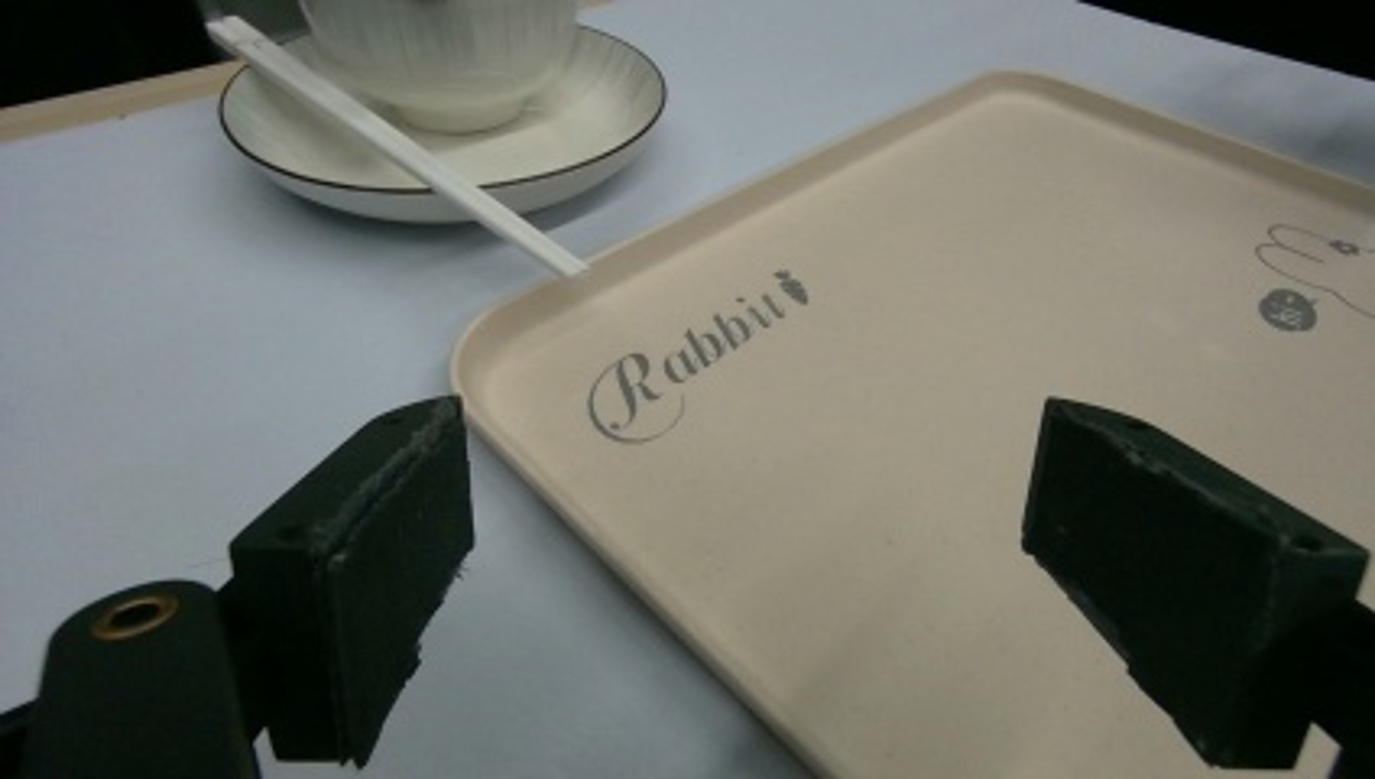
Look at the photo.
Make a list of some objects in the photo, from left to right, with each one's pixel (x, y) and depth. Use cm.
1. white plastic stick: [286, 73]; 28.7 cm
2. white cup: [445, 66]; 27.1 cm
3. white saucer: [608, 98]; 33.6 cm
4. beige tray: [796, 413]; 22.2 cm

